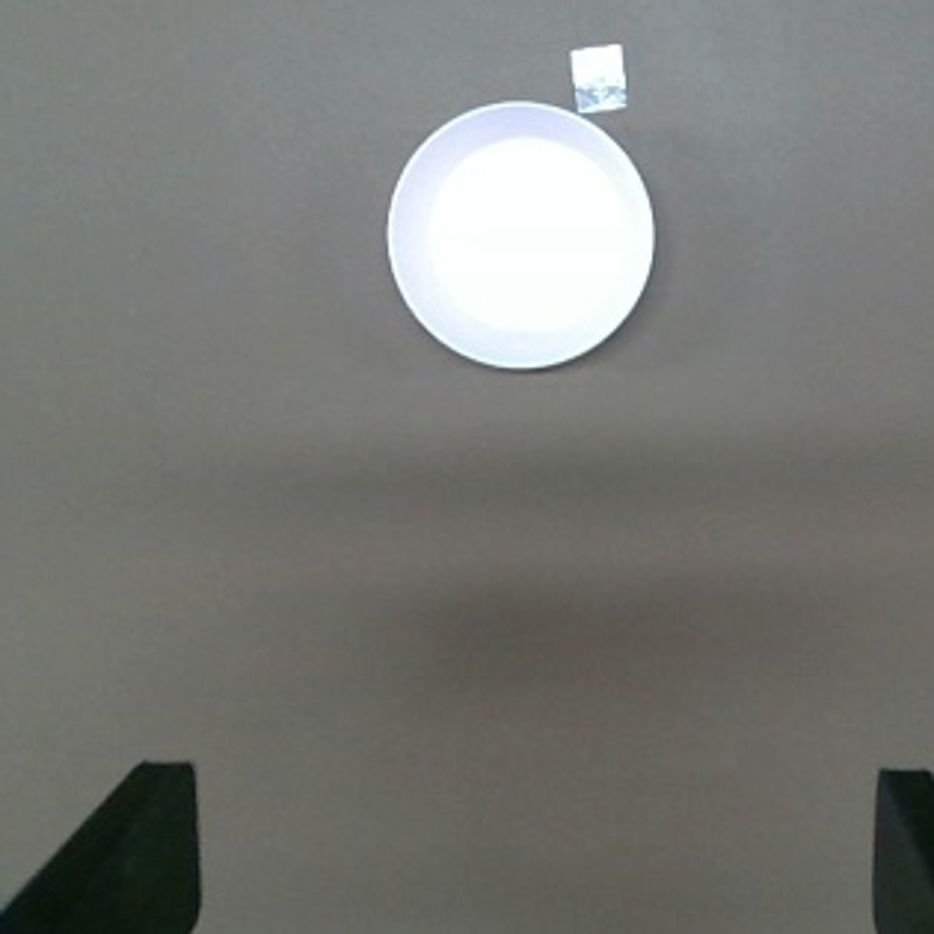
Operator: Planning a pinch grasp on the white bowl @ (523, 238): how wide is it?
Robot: About 125 millimeters, judging by the image.
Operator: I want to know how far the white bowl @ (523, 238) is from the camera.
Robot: Approximately 558 millimeters.
